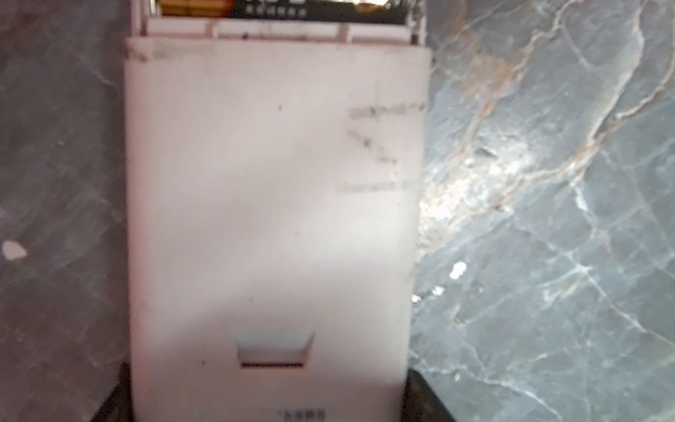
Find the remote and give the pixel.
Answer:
[275,201]

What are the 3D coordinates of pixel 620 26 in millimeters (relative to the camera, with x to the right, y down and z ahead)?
(58, -37, 99)

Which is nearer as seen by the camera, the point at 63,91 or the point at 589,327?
the point at 63,91

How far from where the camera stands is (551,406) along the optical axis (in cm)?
11.9

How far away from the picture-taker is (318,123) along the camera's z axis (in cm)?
7.4

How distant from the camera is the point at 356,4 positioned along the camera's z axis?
74 millimetres

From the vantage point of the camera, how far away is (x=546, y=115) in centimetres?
10.1

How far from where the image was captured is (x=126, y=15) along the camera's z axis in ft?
0.255

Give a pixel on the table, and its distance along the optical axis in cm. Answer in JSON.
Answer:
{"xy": [660, 167], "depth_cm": 10.9}

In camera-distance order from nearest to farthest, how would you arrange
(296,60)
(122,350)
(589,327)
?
1. (296,60)
2. (122,350)
3. (589,327)

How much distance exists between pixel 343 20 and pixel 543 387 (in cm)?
9.3

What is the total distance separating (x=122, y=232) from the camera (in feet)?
0.290

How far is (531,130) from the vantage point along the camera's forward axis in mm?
101

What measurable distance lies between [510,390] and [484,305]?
0.069 feet

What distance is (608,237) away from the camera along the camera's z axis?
111 millimetres

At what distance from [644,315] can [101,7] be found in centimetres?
13.5

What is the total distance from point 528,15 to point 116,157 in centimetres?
9.0

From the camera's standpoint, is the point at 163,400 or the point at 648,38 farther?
the point at 648,38

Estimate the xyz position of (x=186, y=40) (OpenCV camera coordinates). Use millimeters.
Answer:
(-25, -26, 66)
